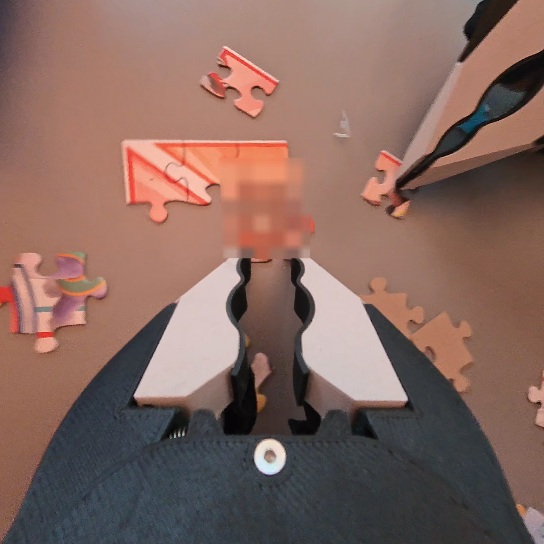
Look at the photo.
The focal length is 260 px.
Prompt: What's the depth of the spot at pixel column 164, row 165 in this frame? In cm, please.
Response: Somewhere near 15.3 centimetres.

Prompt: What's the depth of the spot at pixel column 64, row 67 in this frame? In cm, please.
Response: Somewhere near 15.0 centimetres.

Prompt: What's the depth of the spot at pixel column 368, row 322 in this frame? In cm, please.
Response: Somewhere near 8.5 centimetres.

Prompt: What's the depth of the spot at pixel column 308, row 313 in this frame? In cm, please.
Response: Somewhere near 9.8 centimetres.

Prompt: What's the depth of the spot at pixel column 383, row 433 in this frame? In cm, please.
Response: Somewhere near 5.5 centimetres.

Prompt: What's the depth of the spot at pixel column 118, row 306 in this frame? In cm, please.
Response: Somewhere near 13.8 centimetres.

